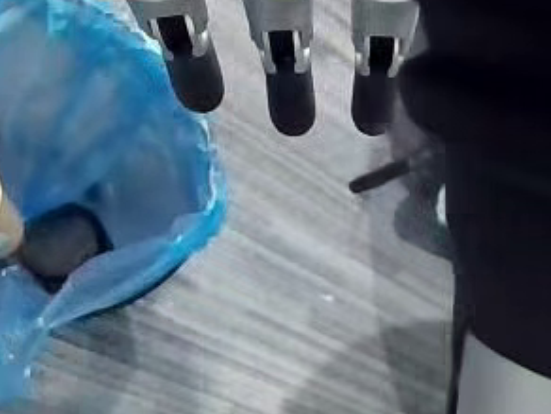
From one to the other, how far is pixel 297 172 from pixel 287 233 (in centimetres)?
8.4

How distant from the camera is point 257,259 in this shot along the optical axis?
2.395 ft

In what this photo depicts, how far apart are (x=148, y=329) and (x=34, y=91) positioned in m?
0.274

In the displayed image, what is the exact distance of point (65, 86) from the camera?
0.523 meters

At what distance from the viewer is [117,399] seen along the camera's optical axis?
25.26 inches

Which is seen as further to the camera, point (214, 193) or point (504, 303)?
point (214, 193)

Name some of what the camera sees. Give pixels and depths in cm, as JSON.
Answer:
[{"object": "blue-lined small bin", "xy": [65, 89], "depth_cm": 52.6}]

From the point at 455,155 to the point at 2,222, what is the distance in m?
0.557

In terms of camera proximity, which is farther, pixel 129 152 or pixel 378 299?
pixel 378 299

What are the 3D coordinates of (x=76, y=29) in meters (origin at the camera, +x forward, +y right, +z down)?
(0.458, -0.141, -0.130)

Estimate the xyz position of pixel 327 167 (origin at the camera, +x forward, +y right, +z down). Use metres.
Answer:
(0.796, 0.072, -0.056)

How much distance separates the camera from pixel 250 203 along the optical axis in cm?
74.1

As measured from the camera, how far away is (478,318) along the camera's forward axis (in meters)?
0.059

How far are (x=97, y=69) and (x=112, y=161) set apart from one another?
0.403 ft

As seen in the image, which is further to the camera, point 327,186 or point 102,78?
point 327,186

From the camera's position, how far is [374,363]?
0.766m

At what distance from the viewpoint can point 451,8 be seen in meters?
0.053

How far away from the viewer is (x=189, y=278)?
27.27 inches
